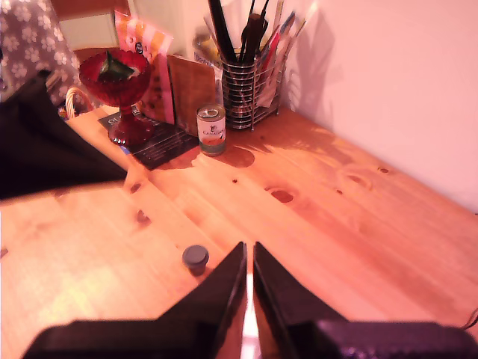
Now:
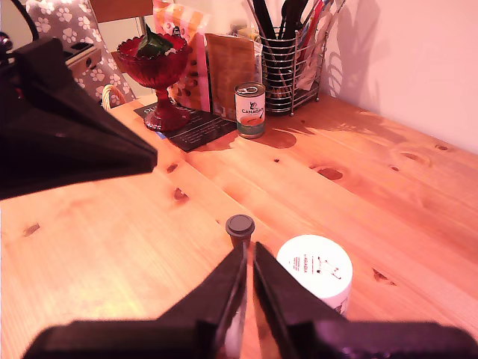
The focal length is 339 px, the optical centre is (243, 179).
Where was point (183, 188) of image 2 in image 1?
[145, 210]
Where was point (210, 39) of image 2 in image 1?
[172, 60]
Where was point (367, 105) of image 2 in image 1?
[322, 121]
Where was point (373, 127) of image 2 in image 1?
[325, 146]
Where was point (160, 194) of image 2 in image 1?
[124, 216]
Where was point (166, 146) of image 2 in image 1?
[130, 162]
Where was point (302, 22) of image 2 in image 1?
[261, 48]
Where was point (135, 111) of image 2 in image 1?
[99, 120]
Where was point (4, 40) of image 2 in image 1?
moved
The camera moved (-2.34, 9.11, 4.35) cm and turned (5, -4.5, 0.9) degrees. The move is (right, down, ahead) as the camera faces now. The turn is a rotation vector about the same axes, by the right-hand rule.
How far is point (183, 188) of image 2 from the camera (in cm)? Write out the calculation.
Match in image 1: (145, 210)
Lens distortion: small
Corrected for the turn = (145, 210) rotated by (-5, 4.5, -0.9) degrees = (173, 241)
Parallax in y = 241 - 188 = 53 px
Pixels from centre = 241 - 179 = 62 px
Depth = (focal length × move down - pixels from centre × move ahead) / parallax = (339 × 9.11 - 62 × 4.35) / 53 = (3088.29 - 269.7) / 53 = 2818.59 / 53 = 53.2 cm
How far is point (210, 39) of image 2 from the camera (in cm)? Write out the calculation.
Match in image 1: (172, 60)
Lens distortion: small
Corrected for the turn = (172, 60) rotated by (-5, 4.5, -0.9) degrees = (199, 95)
Parallax in y = 95 - 39 = 56 px
Pixels from centre = 95 - 179 = -84 px
Depth = (focal length × move down - pixels from centre × move ahead) / parallax = (339 × 9.11 - (-84) × 4.35) / 56 = (3088.29 - (-365.4)) / 56 = 3453.69 / 56 = 61.7 cm
